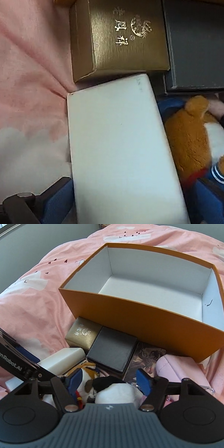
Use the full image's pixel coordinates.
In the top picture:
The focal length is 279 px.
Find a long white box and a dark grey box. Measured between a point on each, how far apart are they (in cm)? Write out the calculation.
Long white box: pixel (123, 162), depth ≈ 13.7 cm
Dark grey box: pixel (202, 48), depth ≈ 18.2 cm
Difference across the image ≈ 8.8 cm
Depth difference = 18.2 - 13.7 = 4.5 cm
Straight-line distance = √(difference across the image² + depth difference²) = √(8.8² + 4.5²) = 9.9 cm
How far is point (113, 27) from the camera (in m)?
0.16
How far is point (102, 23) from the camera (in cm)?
15.3
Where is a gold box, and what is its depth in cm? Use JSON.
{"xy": [119, 36], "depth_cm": 15.7}
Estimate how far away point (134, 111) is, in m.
0.15
